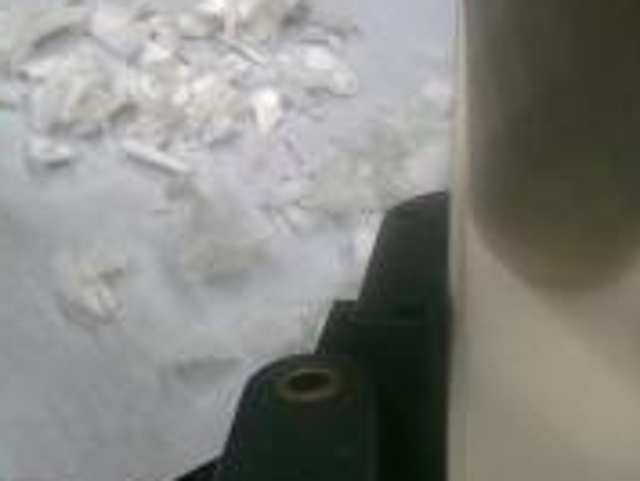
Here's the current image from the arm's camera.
dist the spot at (312, 443) to the spot at (251, 204) (cm): 20.8
distant one of the spot at (157, 70), the spot at (312, 443): spot at (157, 70)
the spot at (258, 316) depth (from camera) (cm): 24.5
camera depth of the spot at (30, 356) (cm): 23.9
the spot at (182, 262) to the spot at (30, 356) dist (cm): 4.9
Euclidean distance the spot at (157, 70) to the spot at (334, 414) (cm): 26.1
closest between the spot at (182, 262) and the spot at (334, 414): spot at (334, 414)
